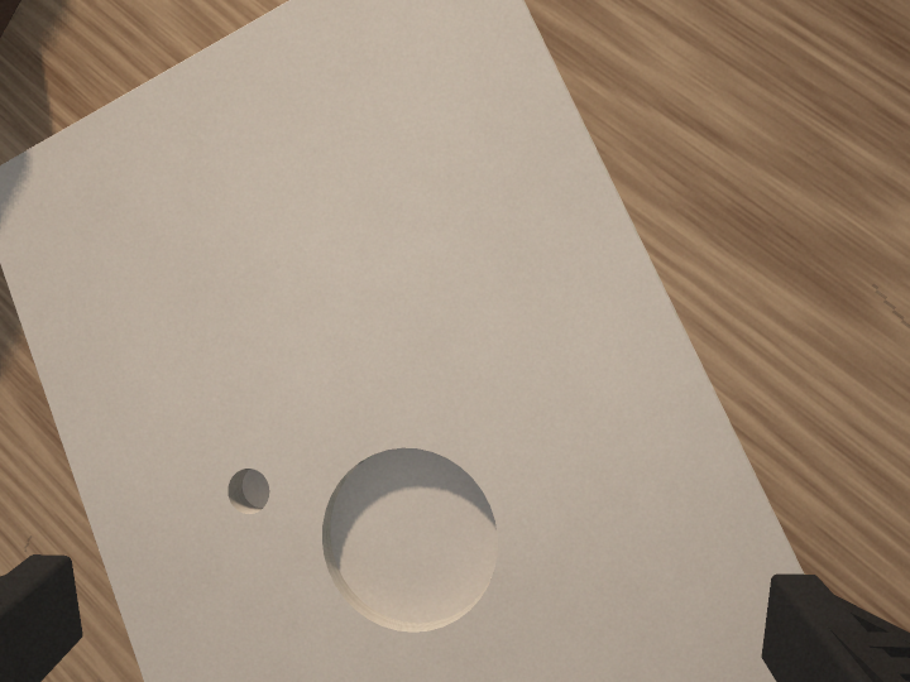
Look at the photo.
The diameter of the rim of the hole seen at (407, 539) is 4 cm.
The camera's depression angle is 79°.
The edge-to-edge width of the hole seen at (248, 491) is 1 cm.
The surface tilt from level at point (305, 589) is 0°.
